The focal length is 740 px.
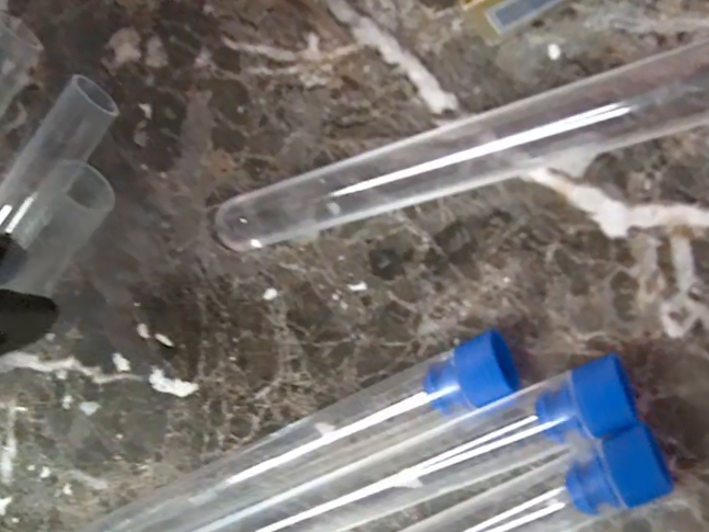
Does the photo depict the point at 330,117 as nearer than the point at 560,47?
No

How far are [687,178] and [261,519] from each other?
0.136 meters

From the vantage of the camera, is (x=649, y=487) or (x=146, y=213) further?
(x=146, y=213)

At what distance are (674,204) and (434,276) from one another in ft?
0.195

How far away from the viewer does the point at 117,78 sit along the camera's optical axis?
26.3 cm

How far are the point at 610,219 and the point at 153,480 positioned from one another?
0.154m

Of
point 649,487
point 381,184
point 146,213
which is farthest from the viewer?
point 146,213

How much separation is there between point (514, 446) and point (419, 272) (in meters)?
0.051

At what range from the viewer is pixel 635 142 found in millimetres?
168

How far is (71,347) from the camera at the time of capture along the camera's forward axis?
0.841 feet

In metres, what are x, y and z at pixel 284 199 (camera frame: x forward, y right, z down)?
(0.208, -0.018, -0.015)

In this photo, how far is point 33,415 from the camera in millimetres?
262

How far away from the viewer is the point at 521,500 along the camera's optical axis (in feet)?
0.538

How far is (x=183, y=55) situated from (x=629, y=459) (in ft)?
0.581

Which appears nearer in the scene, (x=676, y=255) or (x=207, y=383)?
(x=676, y=255)

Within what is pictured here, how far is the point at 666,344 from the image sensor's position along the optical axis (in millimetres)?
157

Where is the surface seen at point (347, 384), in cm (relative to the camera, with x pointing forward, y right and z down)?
(19.8, -0.1, 3.1)

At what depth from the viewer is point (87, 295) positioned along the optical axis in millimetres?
256

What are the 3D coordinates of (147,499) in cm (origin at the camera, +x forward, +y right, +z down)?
(22.2, -6.2, 6.7)

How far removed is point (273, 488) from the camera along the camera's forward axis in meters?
0.201

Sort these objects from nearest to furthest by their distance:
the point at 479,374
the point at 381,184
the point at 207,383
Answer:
the point at 479,374, the point at 381,184, the point at 207,383

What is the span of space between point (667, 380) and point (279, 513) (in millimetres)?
109

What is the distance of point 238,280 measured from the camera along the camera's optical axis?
22.4cm
